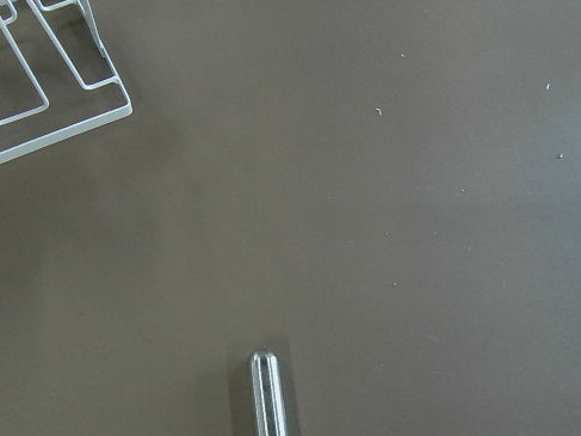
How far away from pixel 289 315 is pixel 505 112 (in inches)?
11.08

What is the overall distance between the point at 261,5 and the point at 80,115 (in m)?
0.189

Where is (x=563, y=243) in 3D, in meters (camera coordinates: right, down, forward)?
(0.244, 0.022, 0.489)

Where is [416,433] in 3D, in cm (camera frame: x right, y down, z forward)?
(9.8, 16.6, 42.0)

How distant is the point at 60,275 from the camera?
416mm

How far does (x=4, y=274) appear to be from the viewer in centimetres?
41.0

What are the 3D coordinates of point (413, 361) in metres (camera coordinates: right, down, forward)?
(0.098, 0.114, 0.436)

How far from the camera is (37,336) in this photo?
0.401m

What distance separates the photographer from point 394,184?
0.480m

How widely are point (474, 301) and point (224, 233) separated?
215 millimetres

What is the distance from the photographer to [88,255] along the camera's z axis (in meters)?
0.423

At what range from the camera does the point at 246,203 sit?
45.4 cm

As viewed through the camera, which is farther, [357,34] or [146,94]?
[357,34]

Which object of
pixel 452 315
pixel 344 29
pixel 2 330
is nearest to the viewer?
pixel 2 330

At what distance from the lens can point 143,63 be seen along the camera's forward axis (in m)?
0.477

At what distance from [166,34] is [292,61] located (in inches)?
4.37

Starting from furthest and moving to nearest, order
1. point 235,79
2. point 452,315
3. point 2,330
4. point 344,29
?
1. point 344,29
2. point 235,79
3. point 452,315
4. point 2,330

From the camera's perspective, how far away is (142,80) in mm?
472

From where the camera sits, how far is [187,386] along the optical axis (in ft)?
1.331

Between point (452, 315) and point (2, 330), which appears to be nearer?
point (2, 330)

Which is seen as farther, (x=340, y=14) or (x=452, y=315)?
(x=340, y=14)

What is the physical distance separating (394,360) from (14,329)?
284 mm

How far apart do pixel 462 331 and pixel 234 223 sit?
0.678ft
